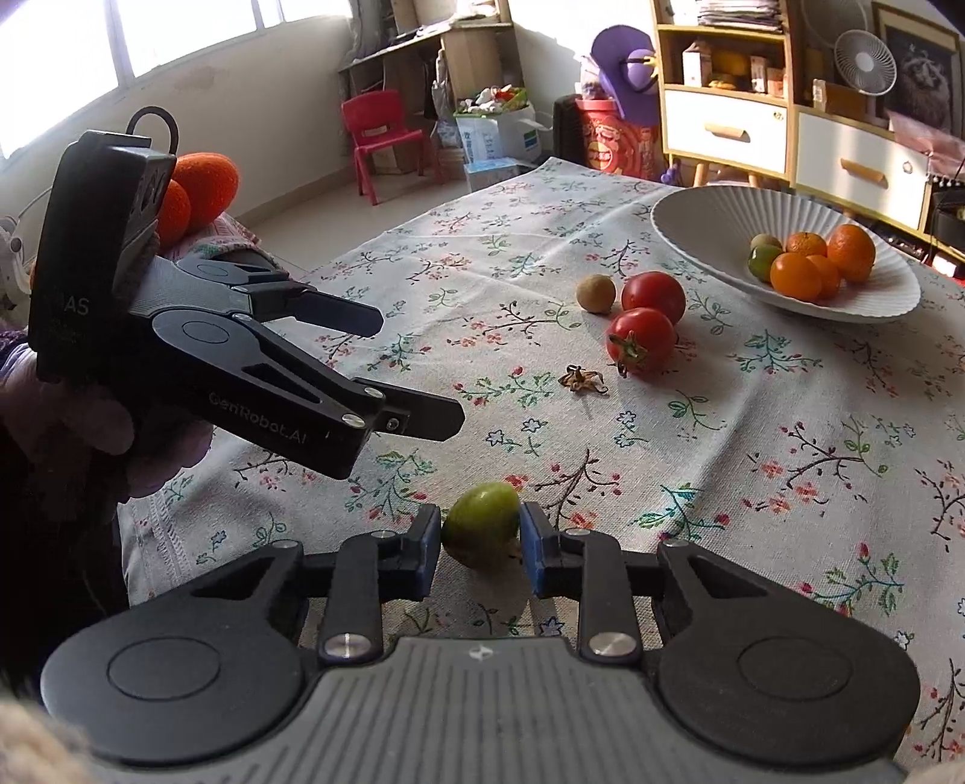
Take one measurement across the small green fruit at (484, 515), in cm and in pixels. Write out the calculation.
True size: about 3.0 cm
Edge pixels: (462, 564), (501, 481)
Apparent size = sqrt((501 - 462)^2 + (564 - 481)^2) = 92 px
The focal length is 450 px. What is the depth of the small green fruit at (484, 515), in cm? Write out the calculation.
Depth = focal length * true size / apparent size = 450 * 3.0 / 92 = 14.7 cm
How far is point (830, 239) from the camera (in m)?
0.22
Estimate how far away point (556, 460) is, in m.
0.19
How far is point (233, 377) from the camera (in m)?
0.11
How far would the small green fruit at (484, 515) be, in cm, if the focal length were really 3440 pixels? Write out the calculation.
Depth = focal length * true size / apparent size = 3440 * 3.0 / 92 = 112.2 cm
